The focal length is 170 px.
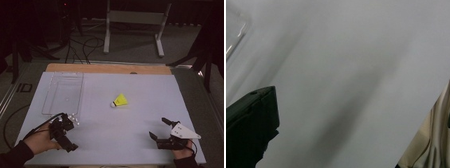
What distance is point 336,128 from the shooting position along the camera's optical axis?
0.530ft

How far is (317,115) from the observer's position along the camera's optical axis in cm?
15.9

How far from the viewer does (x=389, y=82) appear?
16.5 cm

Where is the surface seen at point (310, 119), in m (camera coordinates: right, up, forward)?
(-0.024, -0.032, 0.158)

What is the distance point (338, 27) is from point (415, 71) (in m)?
0.086

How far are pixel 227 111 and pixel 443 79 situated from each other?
0.602 ft

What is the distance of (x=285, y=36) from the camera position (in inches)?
6.00

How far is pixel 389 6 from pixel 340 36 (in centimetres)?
5.5

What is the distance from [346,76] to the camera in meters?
0.160

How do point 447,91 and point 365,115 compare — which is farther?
point 447,91

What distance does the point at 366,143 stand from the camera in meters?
0.165

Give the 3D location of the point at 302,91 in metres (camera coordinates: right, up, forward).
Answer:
(-0.031, -0.007, 0.156)

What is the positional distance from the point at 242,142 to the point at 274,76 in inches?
3.73

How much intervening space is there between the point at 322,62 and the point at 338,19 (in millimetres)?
42

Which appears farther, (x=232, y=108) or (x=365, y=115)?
(x=365, y=115)

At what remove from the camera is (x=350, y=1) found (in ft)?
0.515

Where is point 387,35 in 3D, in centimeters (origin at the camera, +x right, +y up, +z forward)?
(4.7, 4.6, 16.2)

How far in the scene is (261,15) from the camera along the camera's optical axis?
0.491ft

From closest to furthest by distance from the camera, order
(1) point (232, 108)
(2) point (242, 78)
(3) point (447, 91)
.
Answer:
1. (1) point (232, 108)
2. (2) point (242, 78)
3. (3) point (447, 91)

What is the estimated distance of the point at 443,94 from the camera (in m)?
0.196

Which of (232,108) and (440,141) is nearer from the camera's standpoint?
(232,108)

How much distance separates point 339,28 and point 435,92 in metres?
0.115

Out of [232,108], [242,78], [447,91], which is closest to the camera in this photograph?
[232,108]
